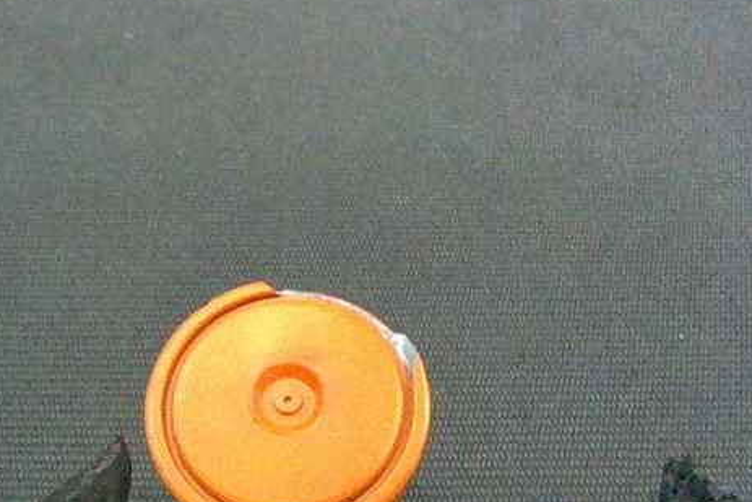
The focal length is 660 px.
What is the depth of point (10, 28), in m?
0.287
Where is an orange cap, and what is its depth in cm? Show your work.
Pixel: (286, 434)
Opposite edges: (153, 368), (401, 494)
Span in pixels = sqrt((401 - 153)^2 + (494 - 368)^2) = 278 px
True span: about 4.3 cm
Depth = focal length * true span / span in pixels = 660 * 4.3 / 278 = 10.2 cm
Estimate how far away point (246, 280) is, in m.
0.214
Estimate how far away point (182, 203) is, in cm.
23.1
